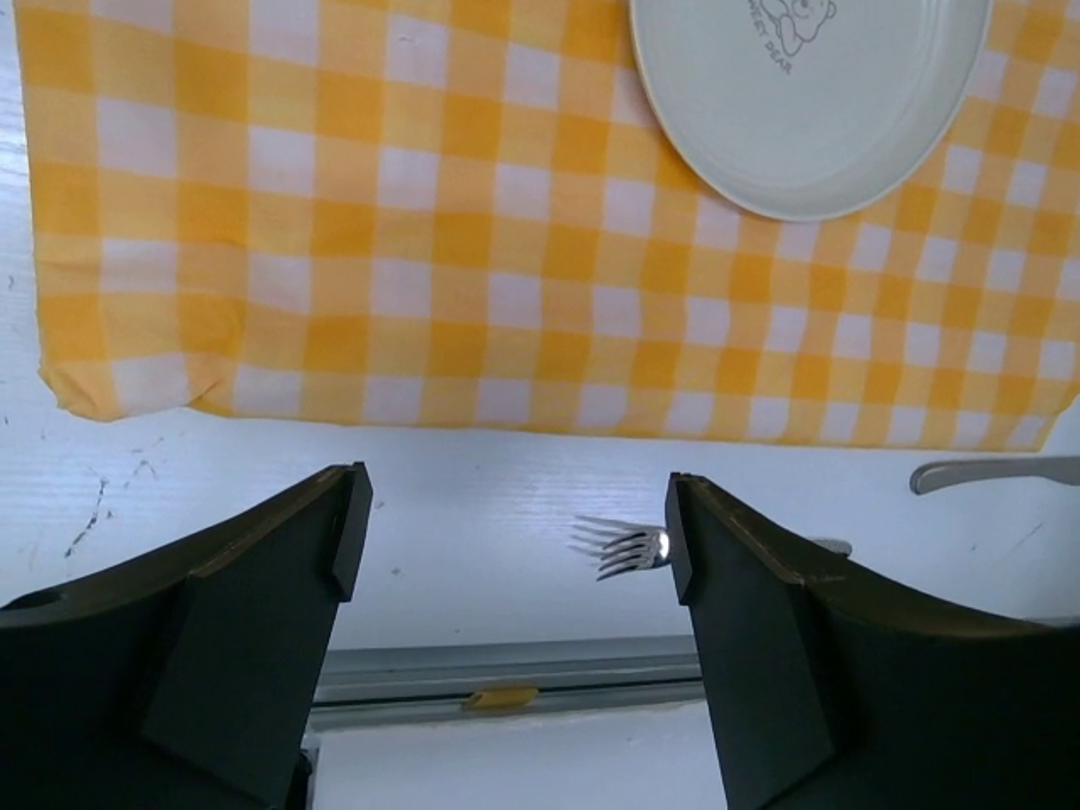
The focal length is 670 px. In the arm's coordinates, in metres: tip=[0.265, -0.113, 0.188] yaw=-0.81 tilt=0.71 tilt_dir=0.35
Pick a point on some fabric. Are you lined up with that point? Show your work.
Fabric: at (377, 211)
Where the gripper would land if lowered vertically: (410, 367)
Offset right in the image ≈ -0.011 m
Offset up in the image ≈ 0.067 m
Image right, in the arm's axes = (cos(yaw), sin(yaw)) = (cos(-0.81), sin(-0.81)) = (0.689, -0.724)
Image up, in the arm's axes = (-sin(yaw), cos(yaw)) = (0.724, 0.689)
Move = offset right * image right + offset up * image up = -0.011 * (0.689, -0.724) + 0.067 * (0.724, 0.689) = (0.041, 0.054) m
Target = tip + move = (0.265, -0.113) + (0.041, 0.054) = (0.306, -0.059) m
Distance to move = sqrt(0.041^2 + 0.054^2) = 0.068 m
Lined up (within 0.02 m)? 0.068 >= 0.02, so no
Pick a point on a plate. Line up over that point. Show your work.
Plate: at (804, 105)
Where the gripper would land if lowered vertically: (410, 367)
Offset right in the image ≈ 0.201 m
Offset up in the image ≈ 0.124 m
Image right, in the arm's axes = (cos(yaw), sin(yaw)) = (cos(-0.81), sin(-0.81)) = (0.689, -0.724)
Image up, in the arm's axes = (-sin(yaw), cos(yaw)) = (0.724, 0.689)
Move = offset right * image right + offset up * image up = 0.201 * (0.689, -0.724) + 0.124 * (0.724, 0.689) = (0.228, -0.060) m
Target = tip + move = (0.265, -0.113) + (0.228, -0.060) = (0.493, -0.173) m
Distance to move = sqrt(0.228^2 + (-0.060)^2) = 0.236 m
Lined up already (within 0.02 m)? 0.236 >= 0.02, so no
